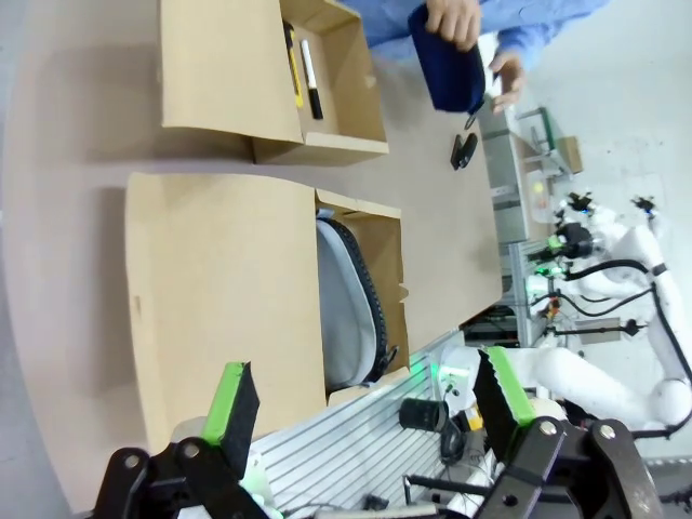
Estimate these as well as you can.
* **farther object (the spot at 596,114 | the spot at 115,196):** the spot at 596,114
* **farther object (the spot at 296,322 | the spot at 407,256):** the spot at 407,256
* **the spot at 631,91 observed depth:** 215.2 cm
